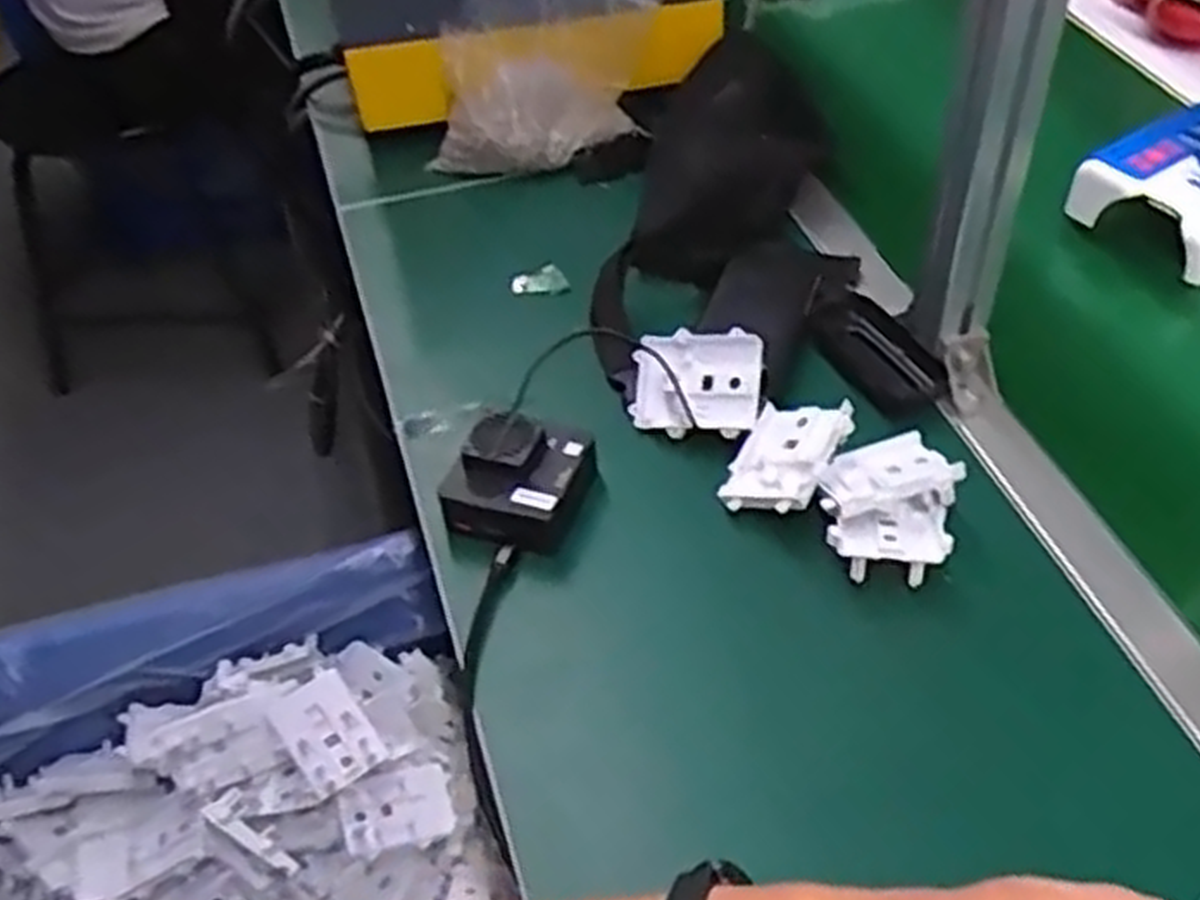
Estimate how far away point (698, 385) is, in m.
0.721
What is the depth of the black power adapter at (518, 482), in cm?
66.9
